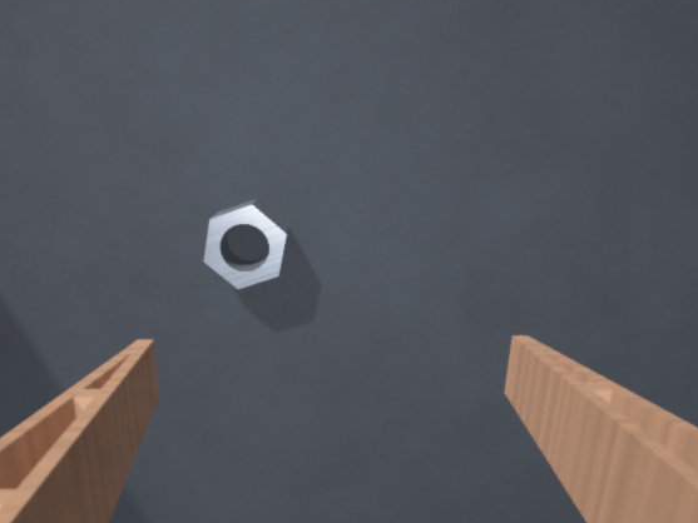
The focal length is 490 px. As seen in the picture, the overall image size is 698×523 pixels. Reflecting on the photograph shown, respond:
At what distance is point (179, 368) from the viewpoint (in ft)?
0.756

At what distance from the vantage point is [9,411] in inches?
9.08

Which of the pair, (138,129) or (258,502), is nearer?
(138,129)

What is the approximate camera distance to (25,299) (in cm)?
21.6

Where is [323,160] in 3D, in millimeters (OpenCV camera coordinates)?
(-11, -44, 209)

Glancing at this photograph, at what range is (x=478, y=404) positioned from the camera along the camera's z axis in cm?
24.6

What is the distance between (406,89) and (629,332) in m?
0.155

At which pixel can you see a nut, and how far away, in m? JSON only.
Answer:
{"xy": [233, 263], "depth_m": 0.207}

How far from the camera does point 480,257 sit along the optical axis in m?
0.225

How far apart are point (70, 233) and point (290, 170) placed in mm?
103

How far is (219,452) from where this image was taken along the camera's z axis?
24.4 cm

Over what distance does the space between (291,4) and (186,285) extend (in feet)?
0.420

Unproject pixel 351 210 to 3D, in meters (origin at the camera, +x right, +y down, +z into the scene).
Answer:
(0.001, -0.023, 0.215)

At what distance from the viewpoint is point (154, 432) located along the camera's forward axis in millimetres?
239

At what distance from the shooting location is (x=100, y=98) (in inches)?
7.68

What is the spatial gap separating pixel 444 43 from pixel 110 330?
0.195 m
